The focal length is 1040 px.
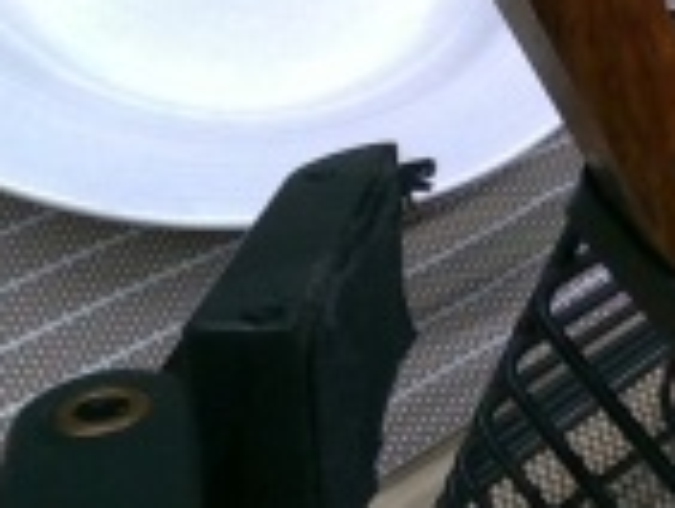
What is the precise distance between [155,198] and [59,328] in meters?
0.041

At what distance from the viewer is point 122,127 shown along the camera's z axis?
22.9 cm

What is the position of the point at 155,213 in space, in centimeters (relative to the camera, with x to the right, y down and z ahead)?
(-3.3, -0.8, 20.5)

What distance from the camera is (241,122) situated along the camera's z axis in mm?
245

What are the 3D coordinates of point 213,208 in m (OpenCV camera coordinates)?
(-0.023, -0.009, 0.207)

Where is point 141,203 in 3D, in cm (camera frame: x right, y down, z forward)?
(-3.6, -1.0, 20.7)

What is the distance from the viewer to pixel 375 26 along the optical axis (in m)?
0.272

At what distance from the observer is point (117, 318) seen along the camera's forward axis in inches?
9.19

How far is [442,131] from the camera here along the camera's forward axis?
226 mm

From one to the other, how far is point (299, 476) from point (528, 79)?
0.173m

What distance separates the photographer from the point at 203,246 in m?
0.244

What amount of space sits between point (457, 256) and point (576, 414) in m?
0.047

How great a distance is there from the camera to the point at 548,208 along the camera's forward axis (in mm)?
255

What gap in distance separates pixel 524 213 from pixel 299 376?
186 mm

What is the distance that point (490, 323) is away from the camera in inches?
9.41

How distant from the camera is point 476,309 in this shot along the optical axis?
0.241 meters
